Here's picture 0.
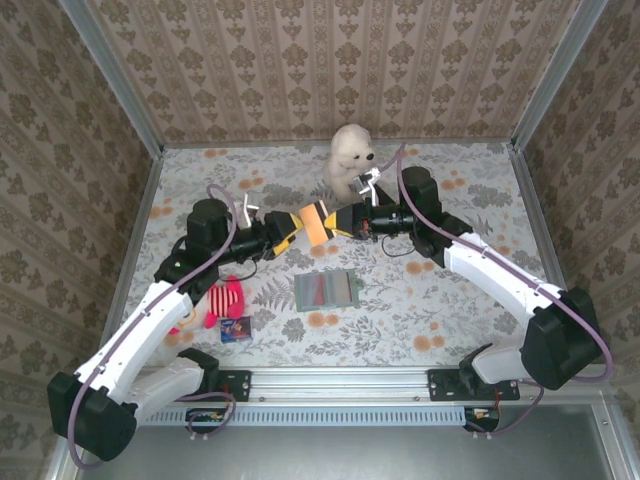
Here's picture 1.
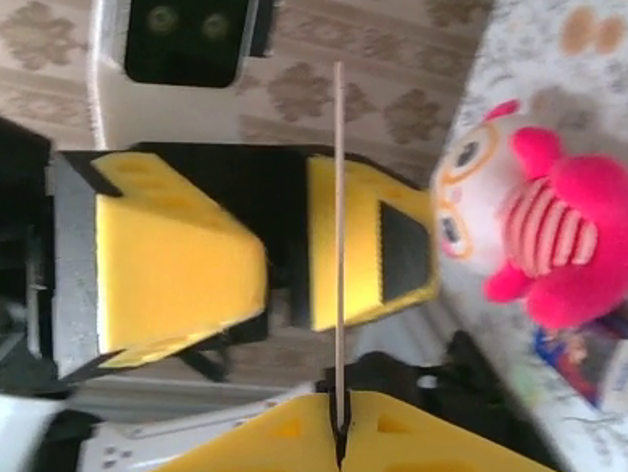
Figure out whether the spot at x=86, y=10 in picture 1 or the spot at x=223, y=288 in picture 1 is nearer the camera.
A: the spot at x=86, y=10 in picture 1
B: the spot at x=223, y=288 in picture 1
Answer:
B
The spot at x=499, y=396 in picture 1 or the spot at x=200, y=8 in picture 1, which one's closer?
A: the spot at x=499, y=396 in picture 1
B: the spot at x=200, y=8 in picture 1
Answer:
B
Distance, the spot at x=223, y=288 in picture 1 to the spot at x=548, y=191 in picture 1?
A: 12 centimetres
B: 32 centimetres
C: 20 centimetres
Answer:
B
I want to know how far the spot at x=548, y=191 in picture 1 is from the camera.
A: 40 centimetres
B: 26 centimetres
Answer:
A
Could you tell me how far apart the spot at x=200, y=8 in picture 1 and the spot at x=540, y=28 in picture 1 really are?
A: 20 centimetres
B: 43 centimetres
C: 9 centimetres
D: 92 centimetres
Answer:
B
